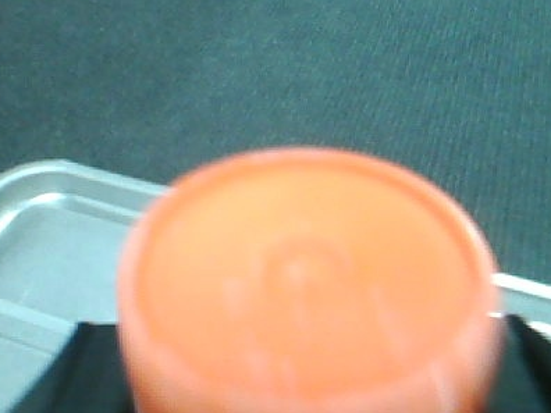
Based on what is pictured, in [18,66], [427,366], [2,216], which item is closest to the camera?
[427,366]

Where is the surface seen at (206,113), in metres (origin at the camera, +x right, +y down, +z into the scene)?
(-0.024, -0.033, 0.241)

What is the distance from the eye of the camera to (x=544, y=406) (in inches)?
3.40

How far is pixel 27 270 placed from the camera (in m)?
0.187

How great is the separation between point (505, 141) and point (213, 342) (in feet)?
0.593

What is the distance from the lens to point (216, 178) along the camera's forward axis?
94 mm

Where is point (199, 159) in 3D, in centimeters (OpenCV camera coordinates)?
(-2.5, -1.6, 22.5)

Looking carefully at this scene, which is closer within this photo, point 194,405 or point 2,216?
point 194,405

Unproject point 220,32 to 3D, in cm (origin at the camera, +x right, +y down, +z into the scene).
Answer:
(-2.3, -7.2, 28.1)

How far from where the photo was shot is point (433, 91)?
9.87 inches

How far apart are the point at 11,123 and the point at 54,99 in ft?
0.059

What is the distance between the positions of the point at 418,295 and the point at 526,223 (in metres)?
0.138

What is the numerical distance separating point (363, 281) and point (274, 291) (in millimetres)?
10

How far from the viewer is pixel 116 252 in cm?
19.1

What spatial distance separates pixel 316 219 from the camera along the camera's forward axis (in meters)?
0.088

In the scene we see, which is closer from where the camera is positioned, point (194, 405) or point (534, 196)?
point (194, 405)

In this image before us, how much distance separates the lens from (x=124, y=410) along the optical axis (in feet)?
0.281

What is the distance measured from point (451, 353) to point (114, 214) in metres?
0.143

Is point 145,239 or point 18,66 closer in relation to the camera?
point 145,239

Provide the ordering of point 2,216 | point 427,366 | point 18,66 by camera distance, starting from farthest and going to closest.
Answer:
point 18,66 > point 2,216 > point 427,366

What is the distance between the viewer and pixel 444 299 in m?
0.078

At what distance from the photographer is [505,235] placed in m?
0.200

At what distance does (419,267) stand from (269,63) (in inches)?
7.64
